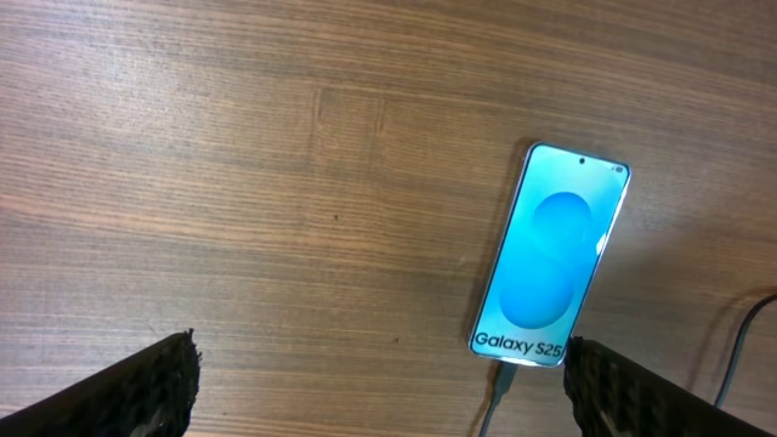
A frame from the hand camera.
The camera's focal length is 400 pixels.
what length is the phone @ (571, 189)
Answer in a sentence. I make the phone @ (571, 189) about 14.5 cm.
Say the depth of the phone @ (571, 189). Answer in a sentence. It's 24.4 cm away.
